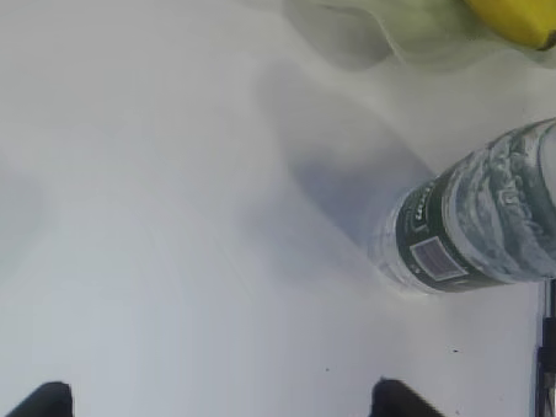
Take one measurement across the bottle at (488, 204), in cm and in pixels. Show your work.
Real span ≈ 5.6 cm
Endpoints: (481, 150), (499, 284)
Span in the image = sqrt((499 - 481)^2 + (284 - 150)^2) = 135 px
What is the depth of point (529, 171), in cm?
21.3
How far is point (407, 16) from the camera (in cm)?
35.5
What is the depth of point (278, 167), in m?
0.336
